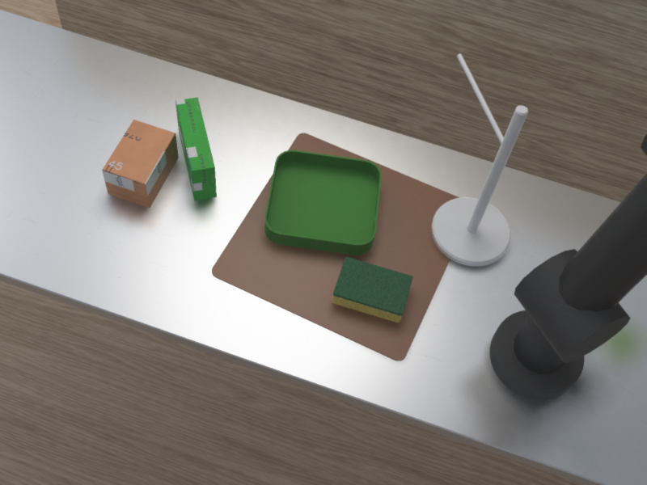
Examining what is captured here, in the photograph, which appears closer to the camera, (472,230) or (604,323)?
(604,323)

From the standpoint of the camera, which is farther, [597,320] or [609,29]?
[609,29]

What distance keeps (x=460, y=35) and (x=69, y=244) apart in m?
0.85

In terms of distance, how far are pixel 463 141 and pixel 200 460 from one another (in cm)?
92.7

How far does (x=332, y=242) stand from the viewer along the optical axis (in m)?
1.36

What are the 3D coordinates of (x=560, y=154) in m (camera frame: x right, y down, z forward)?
(0.522, -0.193, 1.820)

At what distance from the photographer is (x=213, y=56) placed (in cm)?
193.1

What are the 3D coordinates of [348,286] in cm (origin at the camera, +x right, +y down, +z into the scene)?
(4.0, 7.0, 131.2)

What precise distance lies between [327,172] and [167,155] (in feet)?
0.92

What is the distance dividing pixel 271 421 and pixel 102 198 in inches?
28.52

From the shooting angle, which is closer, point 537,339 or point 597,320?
point 597,320

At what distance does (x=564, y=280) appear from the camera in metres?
1.10

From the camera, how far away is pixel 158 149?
1.38m

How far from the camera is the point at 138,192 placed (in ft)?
4.50

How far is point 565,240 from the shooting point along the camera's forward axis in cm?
143.3

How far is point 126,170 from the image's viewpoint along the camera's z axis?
135.5 cm

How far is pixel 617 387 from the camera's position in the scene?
129.3 centimetres

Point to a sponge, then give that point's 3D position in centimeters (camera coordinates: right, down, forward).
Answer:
[372,289], at (7.8, 7.5, 131.2)
